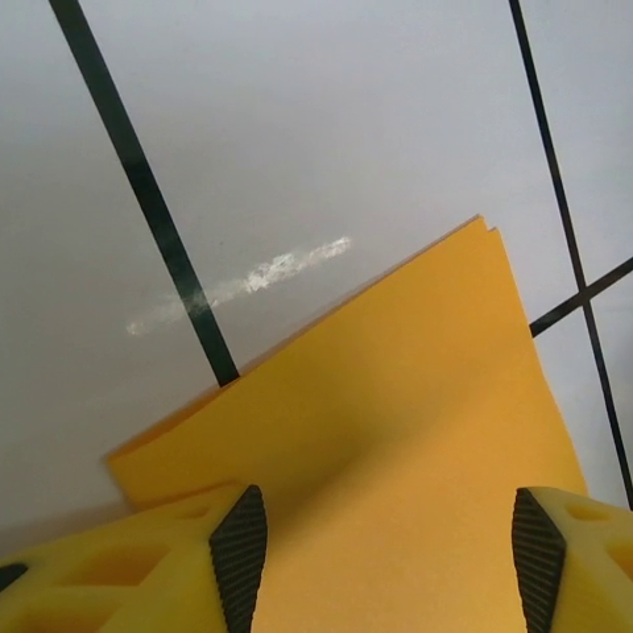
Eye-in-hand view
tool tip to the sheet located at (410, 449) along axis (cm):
2.2
